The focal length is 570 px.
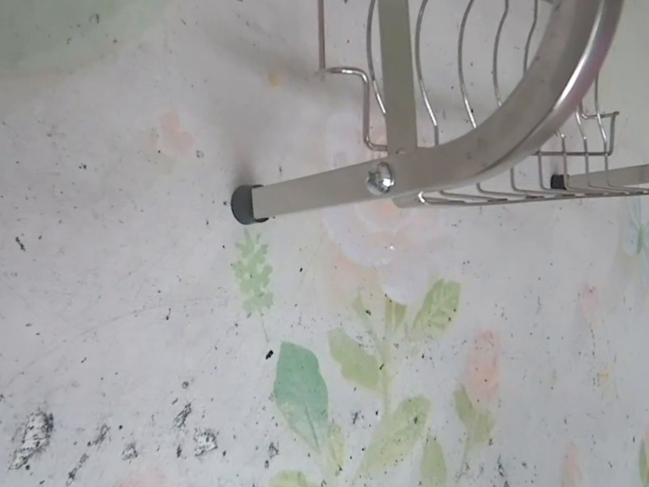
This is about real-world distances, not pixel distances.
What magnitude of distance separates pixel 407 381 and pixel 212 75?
189mm

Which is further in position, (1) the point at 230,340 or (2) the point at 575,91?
(1) the point at 230,340

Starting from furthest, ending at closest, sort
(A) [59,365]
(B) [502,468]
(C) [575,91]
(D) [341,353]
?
(B) [502,468]
(D) [341,353]
(A) [59,365]
(C) [575,91]

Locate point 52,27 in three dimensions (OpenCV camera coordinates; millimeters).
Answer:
(-95, -70, 189)

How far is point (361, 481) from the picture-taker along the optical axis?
0.977ft

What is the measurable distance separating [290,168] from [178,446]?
123 mm

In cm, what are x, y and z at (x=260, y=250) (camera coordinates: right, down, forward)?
(-3.0, 0.3, 25.3)

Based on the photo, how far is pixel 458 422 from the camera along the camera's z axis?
0.362m

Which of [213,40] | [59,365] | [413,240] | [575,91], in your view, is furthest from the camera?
[413,240]

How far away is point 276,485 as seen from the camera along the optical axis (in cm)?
25.8

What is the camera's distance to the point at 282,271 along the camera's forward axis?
26.2 centimetres

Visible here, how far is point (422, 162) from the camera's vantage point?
17.4 centimetres

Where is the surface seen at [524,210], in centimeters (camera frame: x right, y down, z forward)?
(14.2, -2.3, 42.9)

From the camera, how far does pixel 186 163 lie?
226 mm

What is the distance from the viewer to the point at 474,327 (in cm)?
37.9

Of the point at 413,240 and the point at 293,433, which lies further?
the point at 413,240

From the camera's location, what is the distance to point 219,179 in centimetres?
23.7

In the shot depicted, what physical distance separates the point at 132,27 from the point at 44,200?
0.071m

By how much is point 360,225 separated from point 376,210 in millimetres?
15

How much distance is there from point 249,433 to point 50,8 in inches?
6.89

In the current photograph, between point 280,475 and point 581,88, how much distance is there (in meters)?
0.194

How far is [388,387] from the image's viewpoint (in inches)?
12.44

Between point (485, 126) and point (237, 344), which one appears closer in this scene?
point (485, 126)
